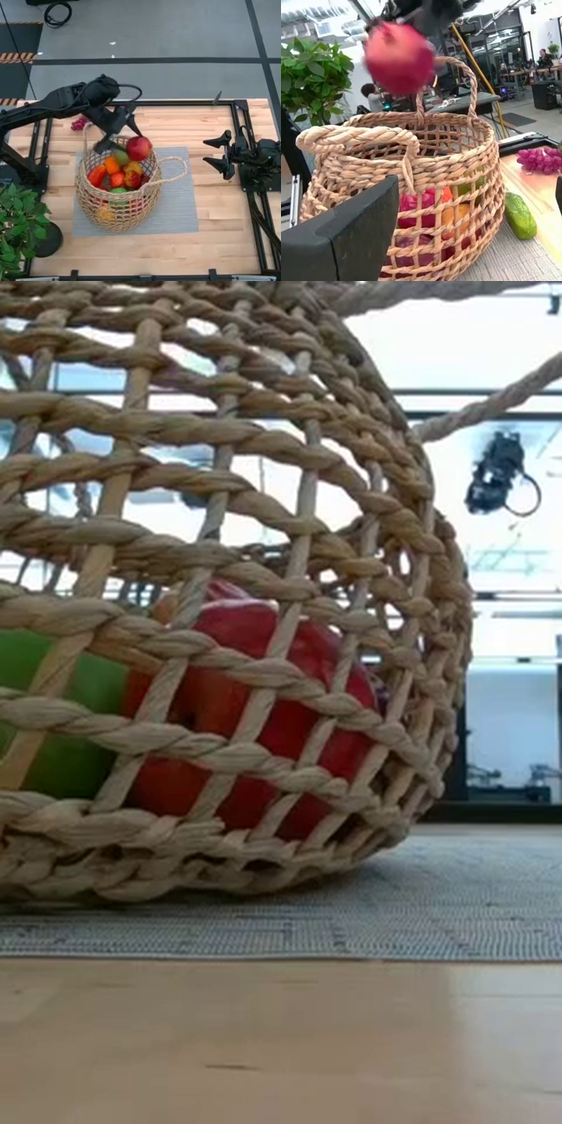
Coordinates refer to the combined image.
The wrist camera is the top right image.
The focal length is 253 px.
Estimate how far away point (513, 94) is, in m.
5.509
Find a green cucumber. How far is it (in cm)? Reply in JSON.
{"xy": [521, 214], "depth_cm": 40.3}
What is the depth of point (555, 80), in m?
5.013
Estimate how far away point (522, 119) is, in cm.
492.7
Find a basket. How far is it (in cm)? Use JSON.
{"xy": [444, 199], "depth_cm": 26.6}
